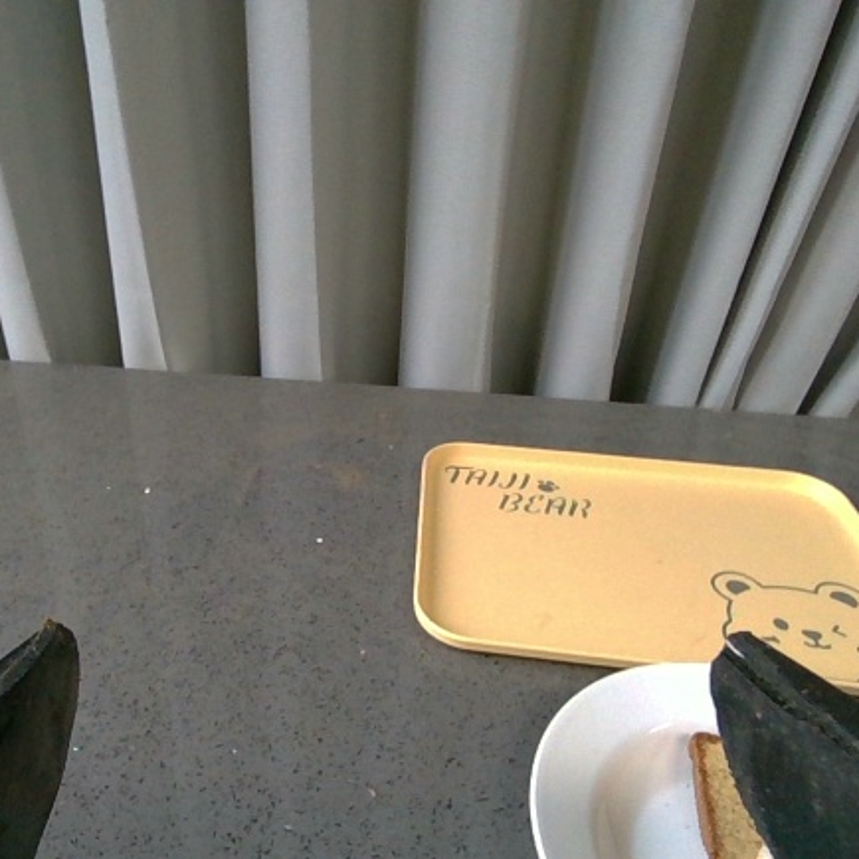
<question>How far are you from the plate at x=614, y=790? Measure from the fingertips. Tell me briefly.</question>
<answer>About 30.5 cm.</answer>
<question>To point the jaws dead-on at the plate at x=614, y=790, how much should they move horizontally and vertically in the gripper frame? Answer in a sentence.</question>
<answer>It's 12.5 cm to the right and 22.8 cm down in the gripper's frame.</answer>
